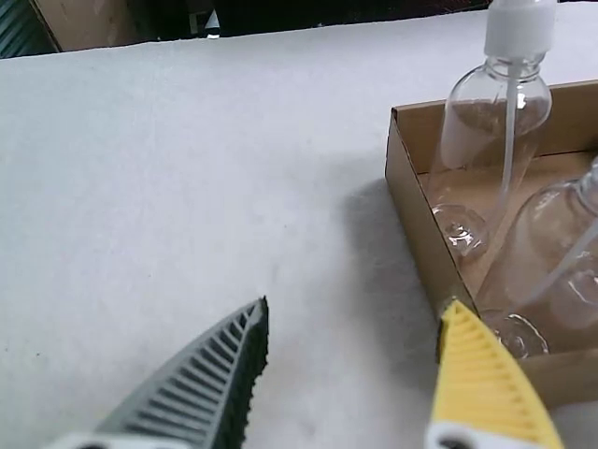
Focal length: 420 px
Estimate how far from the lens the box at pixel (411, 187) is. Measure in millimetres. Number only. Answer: 241
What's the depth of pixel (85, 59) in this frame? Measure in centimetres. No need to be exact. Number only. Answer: 45
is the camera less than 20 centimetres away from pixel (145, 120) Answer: No.
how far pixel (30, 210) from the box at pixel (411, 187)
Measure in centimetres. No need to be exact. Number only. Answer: 27
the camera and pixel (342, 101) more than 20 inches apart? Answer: No.
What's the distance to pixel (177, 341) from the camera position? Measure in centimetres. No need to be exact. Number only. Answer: 24
